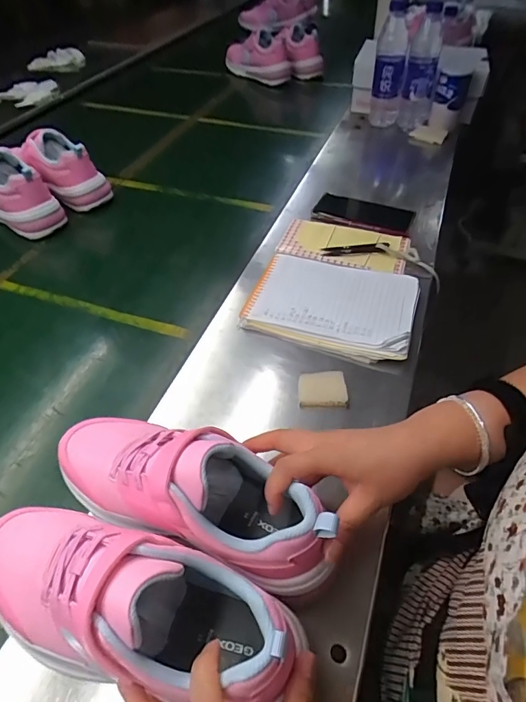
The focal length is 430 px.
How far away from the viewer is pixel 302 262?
632 millimetres

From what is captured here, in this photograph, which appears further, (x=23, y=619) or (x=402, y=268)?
(x=402, y=268)

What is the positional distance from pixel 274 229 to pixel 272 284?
0.173 meters

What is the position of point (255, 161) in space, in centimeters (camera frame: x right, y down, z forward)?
(-2.0, -48.5, 109.1)

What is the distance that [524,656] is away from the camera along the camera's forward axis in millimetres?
180

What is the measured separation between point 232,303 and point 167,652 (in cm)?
39.6

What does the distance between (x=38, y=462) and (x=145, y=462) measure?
213 mm

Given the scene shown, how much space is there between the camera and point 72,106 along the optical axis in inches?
44.37

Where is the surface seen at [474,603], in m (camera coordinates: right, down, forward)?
(0.126, 0.150, 0.254)

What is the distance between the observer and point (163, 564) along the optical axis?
0.278 m

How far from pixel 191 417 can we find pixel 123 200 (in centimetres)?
54.2

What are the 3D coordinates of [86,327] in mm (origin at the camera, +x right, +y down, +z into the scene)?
(-245, -32, 593)

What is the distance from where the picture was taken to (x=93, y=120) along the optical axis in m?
1.157

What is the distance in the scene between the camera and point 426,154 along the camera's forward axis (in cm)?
93.1

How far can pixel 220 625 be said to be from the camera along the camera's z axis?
1.026 ft

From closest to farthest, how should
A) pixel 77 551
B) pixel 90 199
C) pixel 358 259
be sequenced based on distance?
pixel 77 551, pixel 358 259, pixel 90 199

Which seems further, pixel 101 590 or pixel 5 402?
pixel 5 402

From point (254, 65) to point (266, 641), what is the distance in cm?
140.7

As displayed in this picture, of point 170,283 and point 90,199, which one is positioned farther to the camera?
point 90,199

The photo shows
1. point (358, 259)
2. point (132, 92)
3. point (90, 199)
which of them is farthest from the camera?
point (132, 92)

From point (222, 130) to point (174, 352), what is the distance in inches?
29.33

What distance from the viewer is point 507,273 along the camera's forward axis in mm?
1548

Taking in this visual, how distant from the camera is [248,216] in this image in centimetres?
79.2
